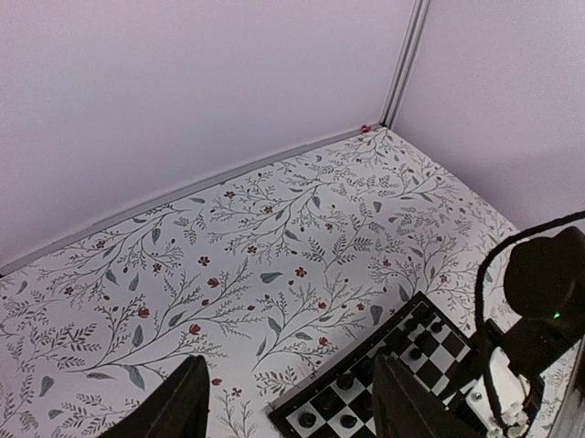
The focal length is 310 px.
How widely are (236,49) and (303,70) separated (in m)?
0.160

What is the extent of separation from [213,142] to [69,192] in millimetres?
267

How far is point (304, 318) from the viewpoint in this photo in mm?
397

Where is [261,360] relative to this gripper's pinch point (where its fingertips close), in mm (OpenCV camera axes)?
(-34, 126, 256)

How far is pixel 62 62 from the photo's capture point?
28.7 centimetres

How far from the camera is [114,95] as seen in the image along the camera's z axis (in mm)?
368

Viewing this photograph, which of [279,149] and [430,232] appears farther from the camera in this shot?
[279,149]

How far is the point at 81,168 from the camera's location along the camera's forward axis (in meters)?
0.399

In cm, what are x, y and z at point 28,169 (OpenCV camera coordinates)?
(-37.2, -6.5, 33.5)

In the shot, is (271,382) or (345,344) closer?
(271,382)

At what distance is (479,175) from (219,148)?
2.024 feet

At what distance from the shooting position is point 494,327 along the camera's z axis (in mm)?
255

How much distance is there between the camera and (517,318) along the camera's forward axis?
1.393ft

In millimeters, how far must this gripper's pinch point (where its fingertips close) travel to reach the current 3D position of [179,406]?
38

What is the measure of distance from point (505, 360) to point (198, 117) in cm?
52.6

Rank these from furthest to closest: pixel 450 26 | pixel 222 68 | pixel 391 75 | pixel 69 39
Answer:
pixel 391 75, pixel 450 26, pixel 222 68, pixel 69 39

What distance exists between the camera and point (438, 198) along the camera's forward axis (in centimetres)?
61.6

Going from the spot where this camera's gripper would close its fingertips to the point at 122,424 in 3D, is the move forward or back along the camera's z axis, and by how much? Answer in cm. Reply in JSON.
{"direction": "back", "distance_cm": 4.1}

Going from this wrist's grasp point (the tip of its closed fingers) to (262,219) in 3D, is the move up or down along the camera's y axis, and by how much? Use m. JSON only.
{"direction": "up", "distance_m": 0.044}

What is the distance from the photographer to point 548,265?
0.155m

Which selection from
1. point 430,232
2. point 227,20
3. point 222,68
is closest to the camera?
point 227,20

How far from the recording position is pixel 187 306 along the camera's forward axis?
15.21 inches

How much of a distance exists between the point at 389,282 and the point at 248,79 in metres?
0.405

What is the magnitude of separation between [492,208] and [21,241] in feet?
3.115

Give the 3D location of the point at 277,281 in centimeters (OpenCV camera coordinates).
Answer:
(-1.7, 9.4, 43.2)

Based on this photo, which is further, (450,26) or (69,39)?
(450,26)

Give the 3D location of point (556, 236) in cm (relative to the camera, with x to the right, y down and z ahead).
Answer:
(17.8, 1.5, 15.6)
